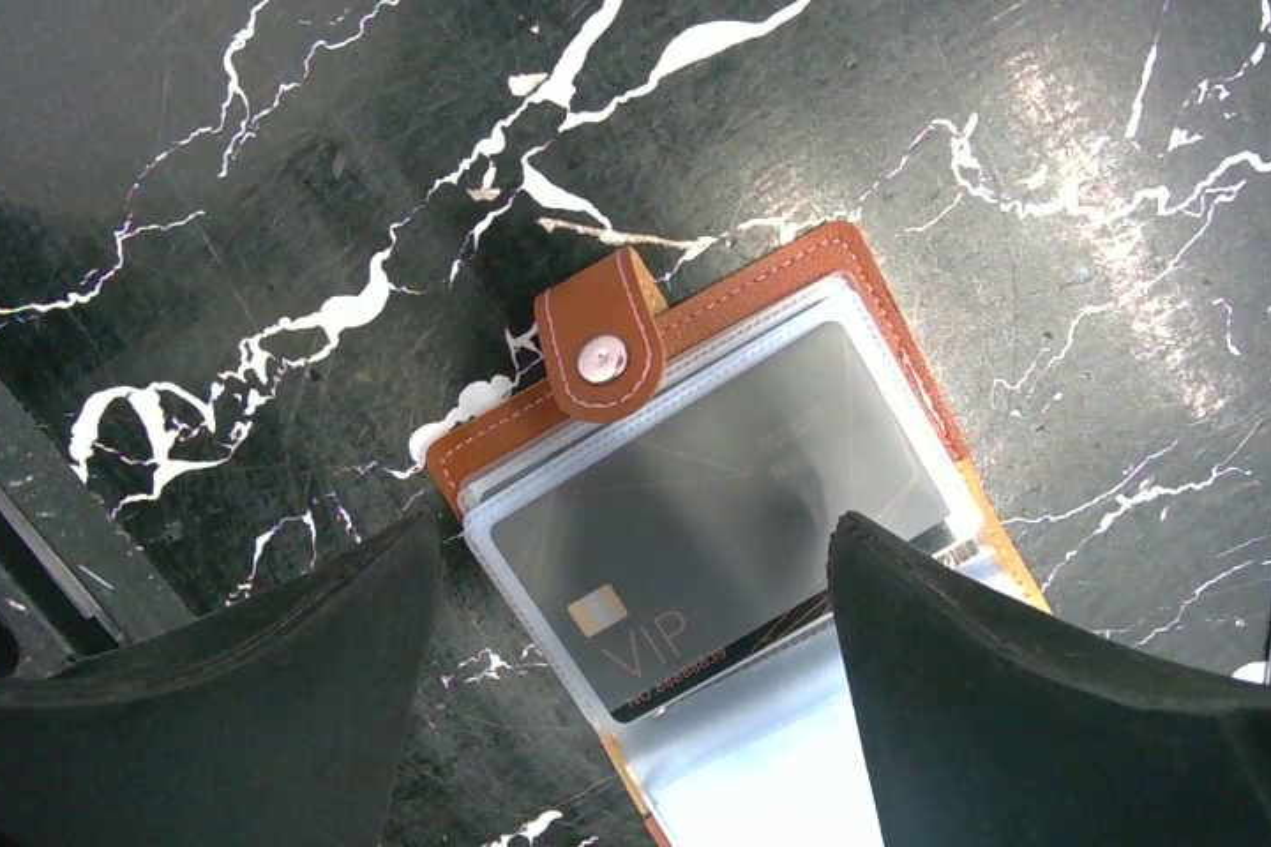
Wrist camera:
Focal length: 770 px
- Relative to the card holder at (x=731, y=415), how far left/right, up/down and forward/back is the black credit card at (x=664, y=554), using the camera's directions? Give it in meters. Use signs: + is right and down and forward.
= [-0.014, 0.029, 0.005]
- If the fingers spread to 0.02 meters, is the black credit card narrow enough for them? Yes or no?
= No
